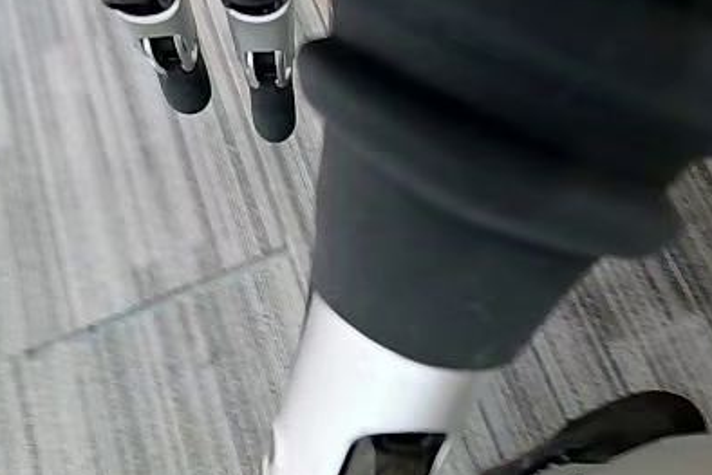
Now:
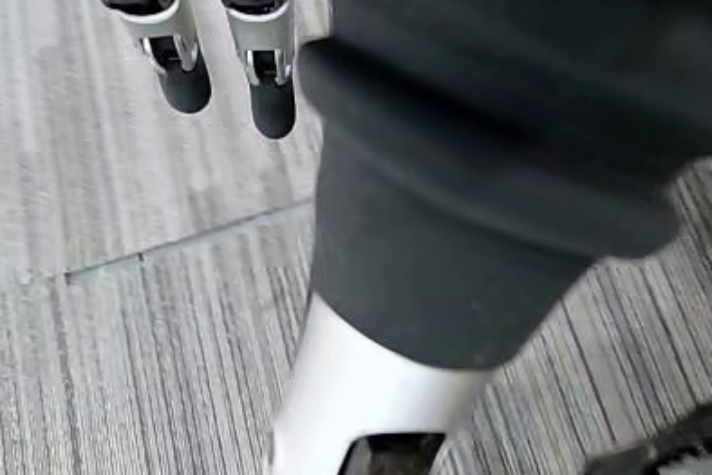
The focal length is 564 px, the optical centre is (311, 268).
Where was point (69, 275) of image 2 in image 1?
[29, 351]
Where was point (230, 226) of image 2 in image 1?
[169, 295]
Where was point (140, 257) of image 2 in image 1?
[92, 329]
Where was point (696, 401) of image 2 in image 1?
[566, 417]
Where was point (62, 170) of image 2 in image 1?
[20, 257]
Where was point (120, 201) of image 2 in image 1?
[72, 280]
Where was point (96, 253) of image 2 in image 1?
[53, 329]
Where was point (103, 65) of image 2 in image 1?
[51, 161]
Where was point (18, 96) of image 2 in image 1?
out of view
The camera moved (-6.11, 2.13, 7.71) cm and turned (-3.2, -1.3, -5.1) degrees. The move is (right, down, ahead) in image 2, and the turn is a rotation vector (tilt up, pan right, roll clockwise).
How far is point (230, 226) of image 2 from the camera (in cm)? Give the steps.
Match in image 1: (169, 295)
Lens distortion: small
Without the rotation = (169, 295) rotated by (3.2, 1.3, 5.1) degrees = (182, 251)
Parallax in x = 182 - 230 = -48 px
Pixels from centre = 182 - 311 = -129 px
Depth = (focal length * move right - pixels from centre * move ahead) / parallax = (564 * (-6.11) - (-129) * 7.71) / (-48) = (-3446.04 - (-994.59)) / (-48) = -2451.45 / (-48) = 51.1 cm
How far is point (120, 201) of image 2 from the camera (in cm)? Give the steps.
Match in image 1: (72, 280)
Lens distortion: small
Without the rotation = (72, 280) rotated by (3.2, 1.3, 5.1) degrees = (88, 228)
Parallax in x = 88 - 120 = -32 px
Pixels from centre = 88 - 311 = -223 px
Depth = (focal length * move right - pixels from centre * move ahead) / parallax = (564 * (-6.11) - (-223) * 7.71) / (-32) = (-3446.04 - (-1719.33)) / (-32) = -1726.71 / (-32) = 54.0 cm
